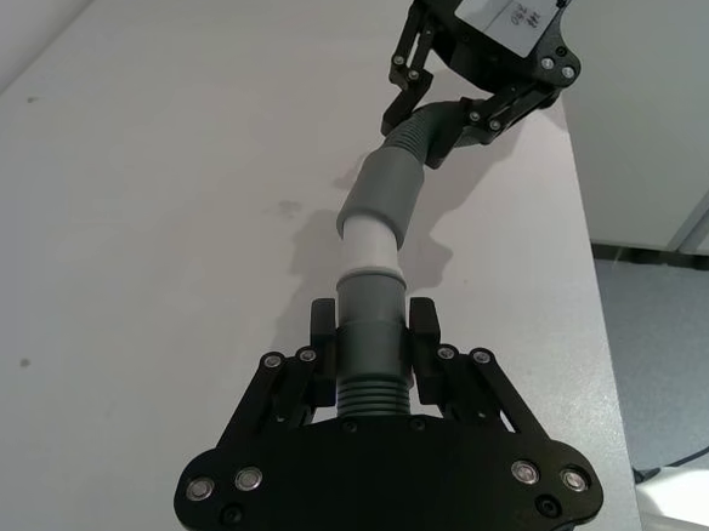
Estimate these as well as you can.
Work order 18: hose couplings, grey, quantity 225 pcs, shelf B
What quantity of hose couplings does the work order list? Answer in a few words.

225 pcs

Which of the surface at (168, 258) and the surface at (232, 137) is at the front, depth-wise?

The surface at (168, 258)

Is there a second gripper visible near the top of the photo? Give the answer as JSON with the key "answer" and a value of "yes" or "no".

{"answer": "yes"}

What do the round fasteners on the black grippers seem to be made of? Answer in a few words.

Shiny metal

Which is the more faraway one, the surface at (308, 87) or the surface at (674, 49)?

The surface at (674, 49)

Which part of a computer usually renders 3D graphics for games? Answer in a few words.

The graphics card (GPU)

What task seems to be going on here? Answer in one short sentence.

Two grippers seem to be joining or separating pieces of tubing.

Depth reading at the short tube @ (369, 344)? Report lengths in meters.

0.155 m

